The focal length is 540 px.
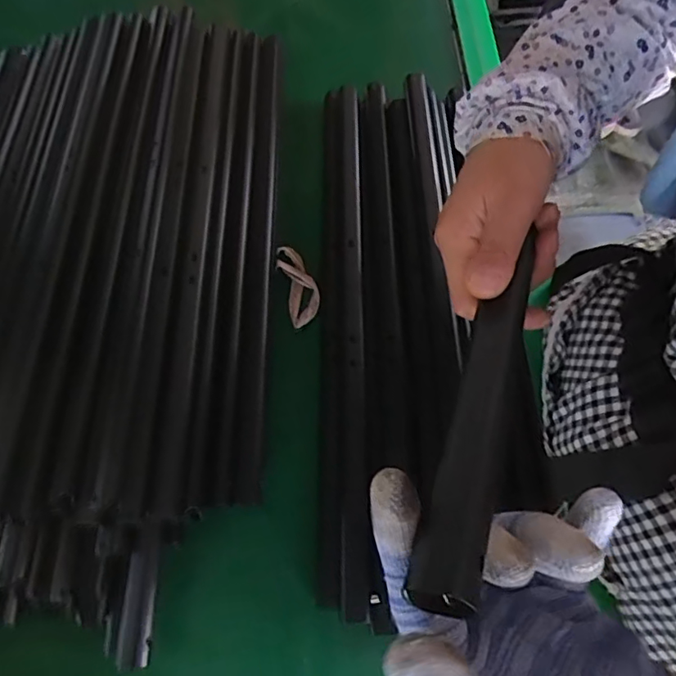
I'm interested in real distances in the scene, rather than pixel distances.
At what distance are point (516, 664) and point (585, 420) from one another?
0.647 feet

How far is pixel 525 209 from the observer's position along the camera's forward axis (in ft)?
0.91

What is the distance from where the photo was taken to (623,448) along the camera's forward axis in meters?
0.32

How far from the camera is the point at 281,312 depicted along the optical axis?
50.3 cm

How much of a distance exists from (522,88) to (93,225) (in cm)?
39.0

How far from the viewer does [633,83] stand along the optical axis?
0.31 meters

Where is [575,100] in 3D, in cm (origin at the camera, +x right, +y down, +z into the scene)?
(12.4, -12.4, 27.6)

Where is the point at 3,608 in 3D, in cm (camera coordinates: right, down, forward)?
(-24.1, 19.5, 39.1)

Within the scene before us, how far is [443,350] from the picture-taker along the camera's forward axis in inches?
17.73

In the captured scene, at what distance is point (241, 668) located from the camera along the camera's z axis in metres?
0.40

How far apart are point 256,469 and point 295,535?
60 mm

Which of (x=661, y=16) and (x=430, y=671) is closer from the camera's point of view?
(x=430, y=671)

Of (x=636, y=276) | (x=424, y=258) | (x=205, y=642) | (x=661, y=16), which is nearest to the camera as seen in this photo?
(x=661, y=16)

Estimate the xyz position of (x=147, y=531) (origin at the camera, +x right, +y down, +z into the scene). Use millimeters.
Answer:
(-138, 140, 391)

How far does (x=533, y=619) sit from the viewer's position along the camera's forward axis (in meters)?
0.20

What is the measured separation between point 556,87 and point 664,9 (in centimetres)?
9.5

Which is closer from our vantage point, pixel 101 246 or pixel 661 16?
pixel 661 16

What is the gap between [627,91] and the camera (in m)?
0.31

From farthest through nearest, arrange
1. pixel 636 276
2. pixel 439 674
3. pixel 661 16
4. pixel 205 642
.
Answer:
1. pixel 205 642
2. pixel 636 276
3. pixel 661 16
4. pixel 439 674

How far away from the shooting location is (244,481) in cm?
42.6

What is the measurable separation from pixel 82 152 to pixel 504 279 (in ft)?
1.40

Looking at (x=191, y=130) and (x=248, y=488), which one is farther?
(x=191, y=130)
